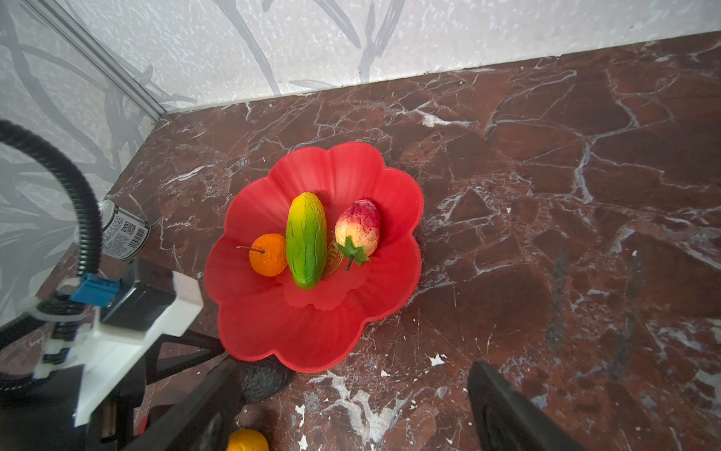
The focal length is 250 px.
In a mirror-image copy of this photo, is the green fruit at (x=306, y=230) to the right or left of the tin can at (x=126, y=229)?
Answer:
Left.
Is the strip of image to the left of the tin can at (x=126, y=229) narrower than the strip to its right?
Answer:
Yes.
